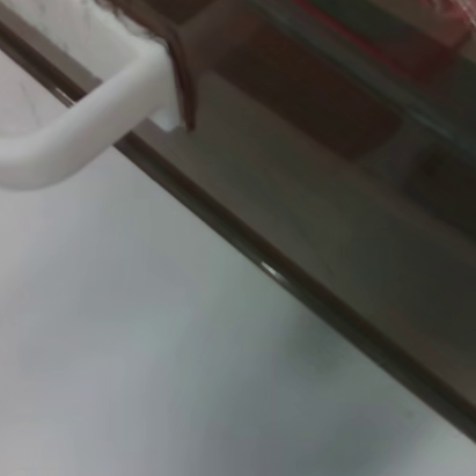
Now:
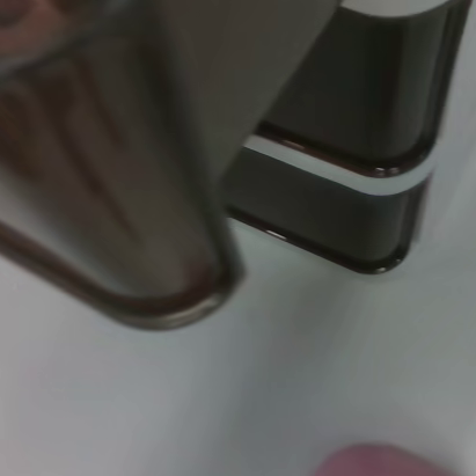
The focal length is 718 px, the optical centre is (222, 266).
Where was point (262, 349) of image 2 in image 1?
[409, 447]
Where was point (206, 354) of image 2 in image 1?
[353, 440]
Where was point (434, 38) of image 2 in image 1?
out of view
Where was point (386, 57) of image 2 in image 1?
out of view
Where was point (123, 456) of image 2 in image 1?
out of view
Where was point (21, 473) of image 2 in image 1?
out of view
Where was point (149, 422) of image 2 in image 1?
out of view
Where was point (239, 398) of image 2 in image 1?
out of view
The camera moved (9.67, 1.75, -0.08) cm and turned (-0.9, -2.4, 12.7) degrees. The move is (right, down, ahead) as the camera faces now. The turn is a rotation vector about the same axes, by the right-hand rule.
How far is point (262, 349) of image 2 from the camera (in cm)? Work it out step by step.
In image 1: (409, 447)
Lens distortion: small
Without the rotation = (409, 447) rotated by (0.9, 2.4, -12.7) degrees = (475, 388)
Disparity in x = 475 - 262 = 213 px
Pixels from centre = 475 - 222 = 253 px
Depth = (focal length * move right - pixels from centre * move ahead) / disparity = (718 * 9.67 - 253 * (-0.08)) / 213 = (6943.06 - (-20.24)) / 213 = 6963.3 / 213 = 32.7 cm
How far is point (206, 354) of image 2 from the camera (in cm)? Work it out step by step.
In image 1: (353, 440)
Lens distortion: small
Without the rotation = (353, 440) rotated by (0.9, 2.4, -12.7) degrees = (418, 393)
Disparity in x = 418 - 206 = 212 px
Pixels from centre = 418 - 222 = 196 px
Depth = (focal length * move right - pixels from centre * move ahead) / disparity = (718 * 9.67 - 196 * (-0.08)) / 212 = (6943.06 - (-15.68)) / 212 = 6958.74 / 212 = 32.8 cm
